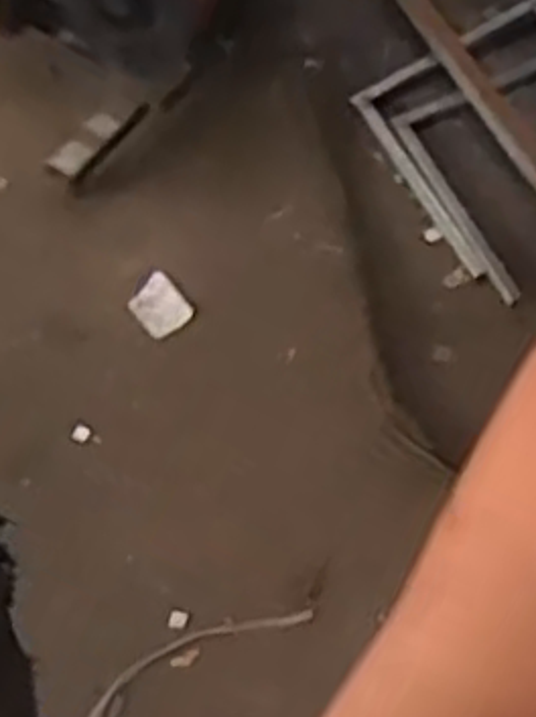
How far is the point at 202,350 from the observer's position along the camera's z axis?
169.7 centimetres

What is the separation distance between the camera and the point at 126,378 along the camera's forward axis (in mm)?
1665

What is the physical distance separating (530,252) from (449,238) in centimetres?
11.9

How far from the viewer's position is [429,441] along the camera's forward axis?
1.58 m

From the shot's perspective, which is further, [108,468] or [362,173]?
[362,173]

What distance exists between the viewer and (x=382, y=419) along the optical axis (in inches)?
63.67

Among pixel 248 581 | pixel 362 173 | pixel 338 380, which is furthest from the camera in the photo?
pixel 362 173

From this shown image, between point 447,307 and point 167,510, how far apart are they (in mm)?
498

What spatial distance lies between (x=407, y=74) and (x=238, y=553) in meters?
0.79

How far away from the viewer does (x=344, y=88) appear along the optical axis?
1.92m

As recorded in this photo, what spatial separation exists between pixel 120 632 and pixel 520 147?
907mm

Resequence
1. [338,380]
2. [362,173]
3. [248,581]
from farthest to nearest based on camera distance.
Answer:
1. [362,173]
2. [338,380]
3. [248,581]

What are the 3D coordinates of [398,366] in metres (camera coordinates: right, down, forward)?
(0.183, 0.013, 1.688)

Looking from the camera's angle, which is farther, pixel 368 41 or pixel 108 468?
pixel 368 41

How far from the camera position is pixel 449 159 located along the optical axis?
1.81 meters

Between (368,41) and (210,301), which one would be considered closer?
(210,301)

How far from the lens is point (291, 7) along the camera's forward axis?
1.94 meters

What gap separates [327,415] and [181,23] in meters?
0.57

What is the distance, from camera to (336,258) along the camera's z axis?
1766 mm

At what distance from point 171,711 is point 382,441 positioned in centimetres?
45.7

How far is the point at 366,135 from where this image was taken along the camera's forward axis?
6.149ft

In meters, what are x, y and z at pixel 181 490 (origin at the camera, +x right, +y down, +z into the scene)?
(-0.114, 0.175, 1.582)

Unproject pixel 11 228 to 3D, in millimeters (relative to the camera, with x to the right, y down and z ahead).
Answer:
(-360, -177, 1750)
